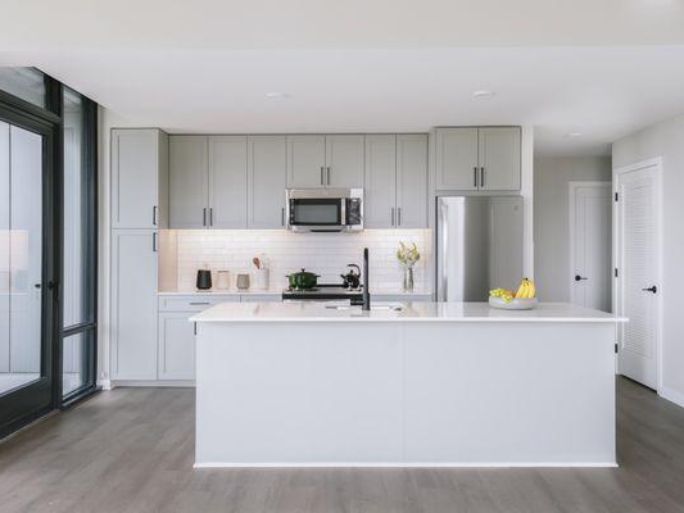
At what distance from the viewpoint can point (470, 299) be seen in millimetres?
5392

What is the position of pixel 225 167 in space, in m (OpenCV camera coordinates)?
(-1.14, -0.87, 5.90)

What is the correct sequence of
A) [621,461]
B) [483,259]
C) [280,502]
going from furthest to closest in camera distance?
[483,259]
[621,461]
[280,502]

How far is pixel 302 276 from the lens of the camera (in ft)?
19.0

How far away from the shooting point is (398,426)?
3.61 m

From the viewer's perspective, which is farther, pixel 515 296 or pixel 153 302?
pixel 153 302

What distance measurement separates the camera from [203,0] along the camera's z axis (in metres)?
3.41

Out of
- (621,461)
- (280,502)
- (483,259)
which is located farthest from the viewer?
(483,259)

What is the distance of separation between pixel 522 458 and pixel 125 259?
3.89m

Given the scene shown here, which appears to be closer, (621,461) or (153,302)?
(621,461)

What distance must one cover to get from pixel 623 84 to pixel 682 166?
4.57 ft

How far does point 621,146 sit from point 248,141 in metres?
3.76

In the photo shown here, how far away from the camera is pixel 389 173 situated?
5848 millimetres

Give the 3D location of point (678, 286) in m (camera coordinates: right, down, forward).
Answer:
(2.83, 0.25, 5.09)

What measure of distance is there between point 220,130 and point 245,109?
0.94 metres

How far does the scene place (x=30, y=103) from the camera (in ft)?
14.2

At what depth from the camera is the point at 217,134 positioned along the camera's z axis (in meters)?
5.89

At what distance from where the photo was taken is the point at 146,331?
5.63 m

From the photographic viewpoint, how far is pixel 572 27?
11.1ft

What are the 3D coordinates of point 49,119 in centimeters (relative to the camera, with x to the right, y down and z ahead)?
(-222, -104, 458)

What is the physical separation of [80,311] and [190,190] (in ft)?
4.96

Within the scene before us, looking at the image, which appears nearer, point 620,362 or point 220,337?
point 220,337

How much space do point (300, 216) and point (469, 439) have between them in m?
2.88
